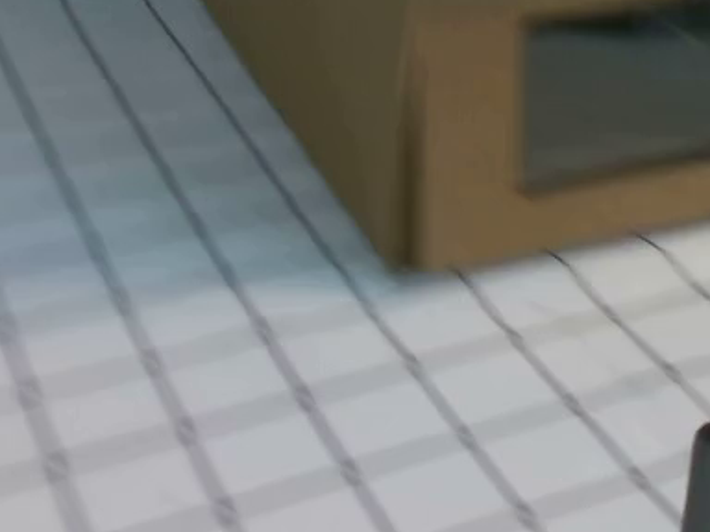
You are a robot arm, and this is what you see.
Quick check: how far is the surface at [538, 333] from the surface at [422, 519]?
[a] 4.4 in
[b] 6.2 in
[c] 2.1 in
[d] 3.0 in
[a] 4.4 in
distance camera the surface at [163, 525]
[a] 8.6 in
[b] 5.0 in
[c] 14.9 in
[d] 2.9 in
[c] 14.9 in
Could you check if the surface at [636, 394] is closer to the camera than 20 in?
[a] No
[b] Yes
[b] Yes
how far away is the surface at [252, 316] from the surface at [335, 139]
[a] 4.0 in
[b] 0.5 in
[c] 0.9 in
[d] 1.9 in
[a] 4.0 in
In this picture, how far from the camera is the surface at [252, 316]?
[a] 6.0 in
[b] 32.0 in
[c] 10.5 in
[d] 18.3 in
[d] 18.3 in
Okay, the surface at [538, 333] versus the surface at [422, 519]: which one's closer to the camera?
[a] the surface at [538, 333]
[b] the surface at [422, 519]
[b] the surface at [422, 519]
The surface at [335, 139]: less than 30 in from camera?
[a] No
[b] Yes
[b] Yes
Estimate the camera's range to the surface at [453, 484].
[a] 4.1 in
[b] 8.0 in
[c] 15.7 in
[c] 15.7 in
